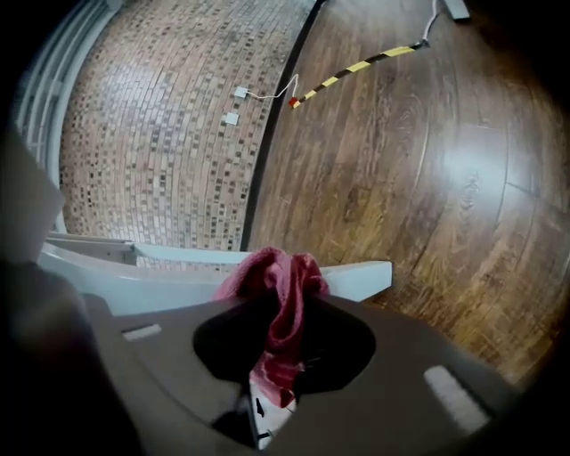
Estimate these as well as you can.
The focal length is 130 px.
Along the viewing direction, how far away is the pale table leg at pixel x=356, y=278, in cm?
Roughly 17.8 cm from the viewpoint.
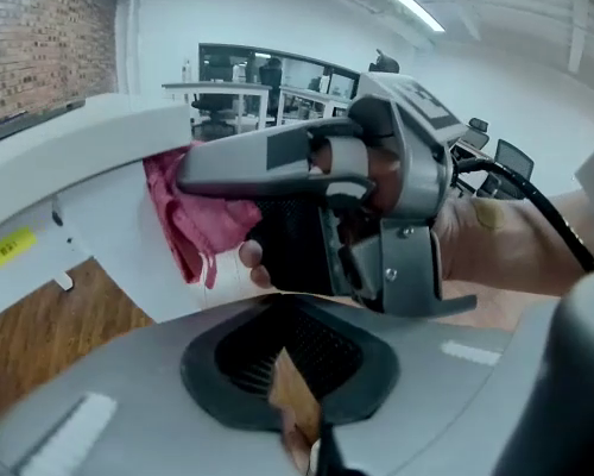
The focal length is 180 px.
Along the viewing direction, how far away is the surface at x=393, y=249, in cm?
Roughly 10.1 cm from the viewpoint.
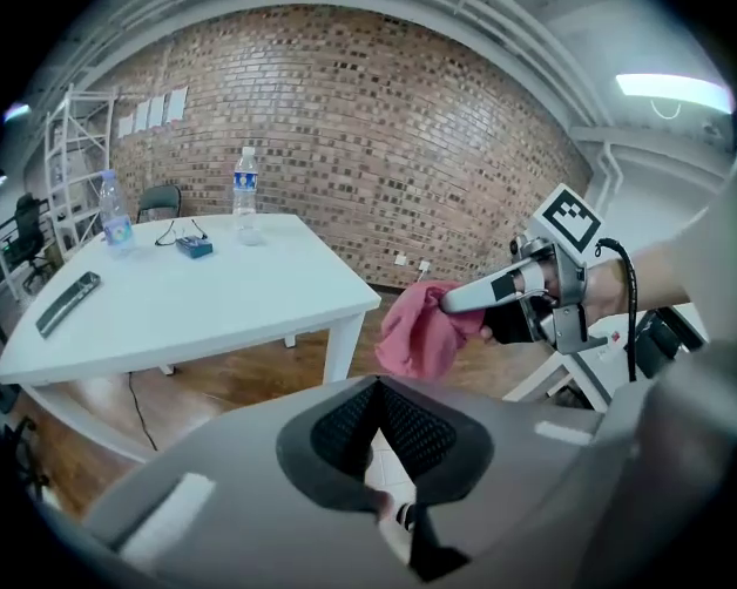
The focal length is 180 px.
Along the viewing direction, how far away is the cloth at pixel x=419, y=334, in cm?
Roughly 19.9 cm from the viewpoint.
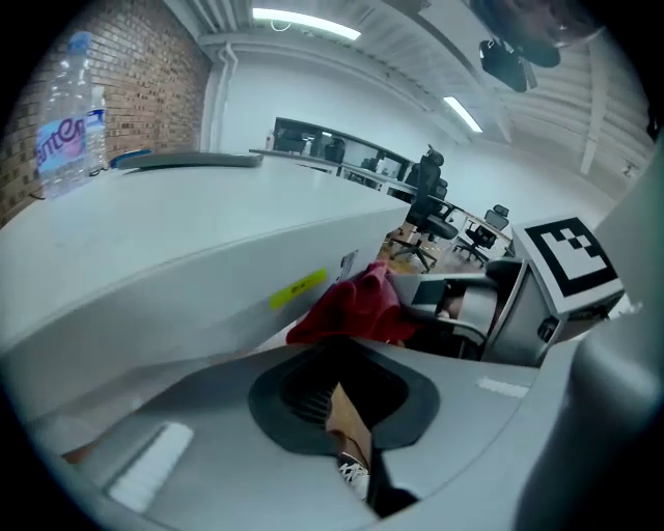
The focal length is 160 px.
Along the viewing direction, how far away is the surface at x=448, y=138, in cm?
Roughly 298.3 cm from the viewpoint.
